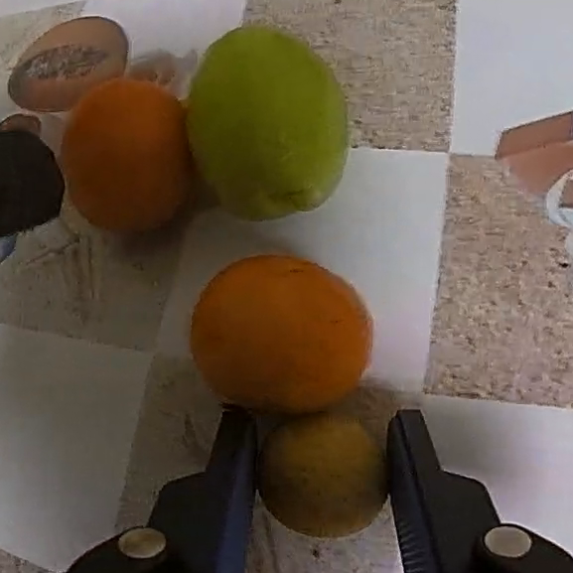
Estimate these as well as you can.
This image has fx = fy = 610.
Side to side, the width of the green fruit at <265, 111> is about 3.6 cm.
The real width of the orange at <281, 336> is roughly 3.5 cm.
